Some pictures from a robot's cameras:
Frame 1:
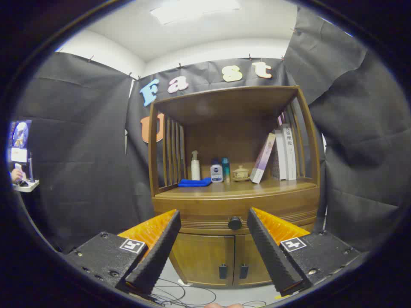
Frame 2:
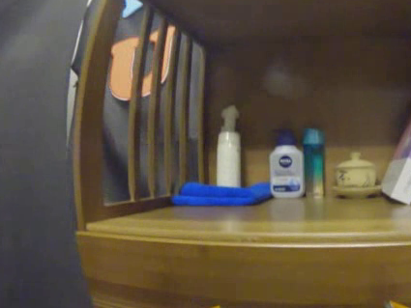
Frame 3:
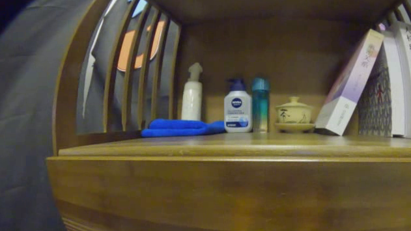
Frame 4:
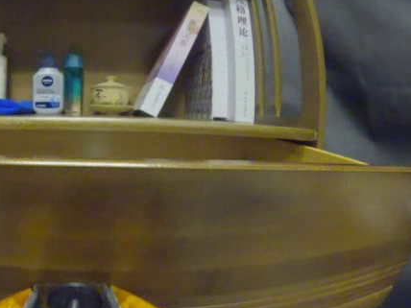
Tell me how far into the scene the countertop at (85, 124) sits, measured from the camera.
282 mm

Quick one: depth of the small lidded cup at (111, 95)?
551 mm

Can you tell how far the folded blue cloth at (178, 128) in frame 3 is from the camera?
400 mm

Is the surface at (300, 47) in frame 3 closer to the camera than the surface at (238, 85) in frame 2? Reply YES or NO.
YES

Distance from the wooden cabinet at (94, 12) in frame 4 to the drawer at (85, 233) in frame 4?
636 mm

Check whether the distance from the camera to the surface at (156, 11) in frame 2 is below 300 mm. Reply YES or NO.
NO

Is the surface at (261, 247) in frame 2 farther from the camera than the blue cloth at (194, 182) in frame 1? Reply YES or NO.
NO

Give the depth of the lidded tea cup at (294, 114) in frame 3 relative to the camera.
388 mm

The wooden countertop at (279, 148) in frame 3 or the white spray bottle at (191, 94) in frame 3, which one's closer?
the wooden countertop

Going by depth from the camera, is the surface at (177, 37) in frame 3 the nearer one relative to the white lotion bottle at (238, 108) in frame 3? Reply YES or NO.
NO

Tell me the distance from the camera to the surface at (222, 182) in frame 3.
131 mm

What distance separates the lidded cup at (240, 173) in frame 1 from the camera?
648 mm

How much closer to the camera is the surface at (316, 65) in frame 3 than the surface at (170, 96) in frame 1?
801 mm

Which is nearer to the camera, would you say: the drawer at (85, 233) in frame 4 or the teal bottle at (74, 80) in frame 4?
the drawer

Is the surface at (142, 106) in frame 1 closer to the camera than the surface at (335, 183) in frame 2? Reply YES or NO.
NO

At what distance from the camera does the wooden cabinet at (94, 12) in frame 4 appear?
589 mm

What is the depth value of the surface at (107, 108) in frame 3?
338 mm

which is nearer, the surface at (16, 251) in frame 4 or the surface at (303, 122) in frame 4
the surface at (16, 251) in frame 4

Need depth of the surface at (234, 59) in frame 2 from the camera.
665 mm

